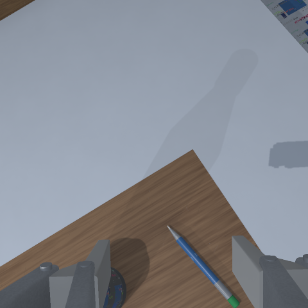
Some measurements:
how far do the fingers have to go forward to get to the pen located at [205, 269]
24.5 centimeters.
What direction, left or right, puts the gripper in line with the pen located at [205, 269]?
Right.
